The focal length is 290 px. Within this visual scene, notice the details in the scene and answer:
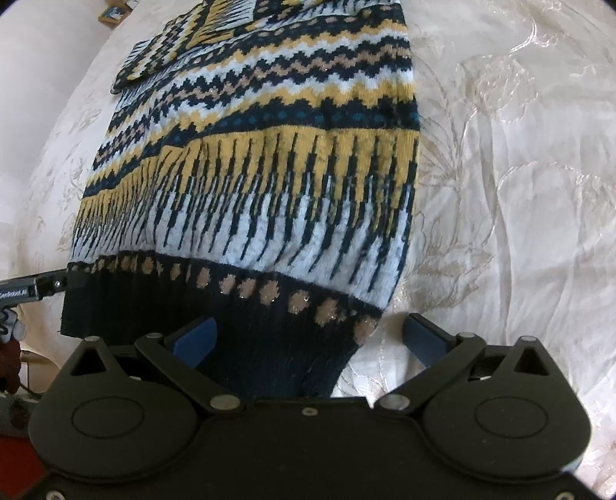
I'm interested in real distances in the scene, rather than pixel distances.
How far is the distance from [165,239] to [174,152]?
73mm

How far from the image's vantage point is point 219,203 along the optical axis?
17.2cm

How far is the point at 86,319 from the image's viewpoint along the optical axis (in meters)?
0.222

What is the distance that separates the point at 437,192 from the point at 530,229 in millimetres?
50

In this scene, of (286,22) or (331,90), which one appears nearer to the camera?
(331,90)

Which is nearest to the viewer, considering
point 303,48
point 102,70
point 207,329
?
point 207,329

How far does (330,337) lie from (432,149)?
10.8 cm

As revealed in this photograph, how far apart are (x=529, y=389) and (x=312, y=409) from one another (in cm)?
5.4

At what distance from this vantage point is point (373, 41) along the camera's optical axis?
0.505 feet

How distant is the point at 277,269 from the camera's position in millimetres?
154

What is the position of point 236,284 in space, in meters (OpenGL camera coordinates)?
(-0.043, -0.015, -0.160)

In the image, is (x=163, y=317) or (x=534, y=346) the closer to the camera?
(x=534, y=346)

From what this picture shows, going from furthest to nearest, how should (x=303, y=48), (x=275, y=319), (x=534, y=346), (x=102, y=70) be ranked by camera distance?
(x=102, y=70), (x=303, y=48), (x=275, y=319), (x=534, y=346)

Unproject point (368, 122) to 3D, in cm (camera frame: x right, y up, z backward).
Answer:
(3.0, 7.3, -14.3)

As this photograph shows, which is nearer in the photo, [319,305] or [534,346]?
[534,346]

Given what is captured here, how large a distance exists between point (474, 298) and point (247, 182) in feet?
0.461

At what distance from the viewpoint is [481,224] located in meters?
0.117

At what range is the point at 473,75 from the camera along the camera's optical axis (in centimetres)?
12.5

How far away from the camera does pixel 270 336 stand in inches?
5.82

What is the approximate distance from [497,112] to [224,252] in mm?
176

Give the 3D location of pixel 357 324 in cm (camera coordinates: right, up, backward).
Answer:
(2.2, -3.2, -13.3)

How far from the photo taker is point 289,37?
0.194 metres

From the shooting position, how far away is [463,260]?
0.120 metres
